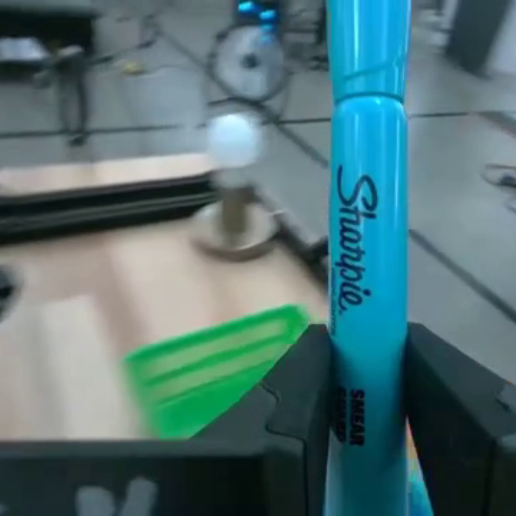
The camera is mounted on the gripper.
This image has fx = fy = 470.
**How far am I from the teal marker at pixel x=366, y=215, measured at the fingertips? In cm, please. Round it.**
3 centimeters

